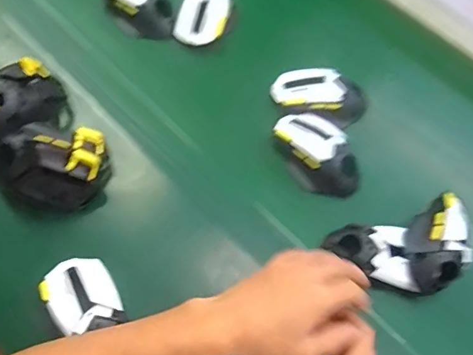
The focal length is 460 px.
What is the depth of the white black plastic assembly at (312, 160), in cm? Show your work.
Endpoints: (285, 114), (352, 195)
Physical size: about 12.4 cm
Size in the image = sqrt((352 - 285)^2 + (195 - 114)^2) = 105 px
Distance = focal length * physical size / size in the image = 460 * 12.4 / 105 = 54.3 cm
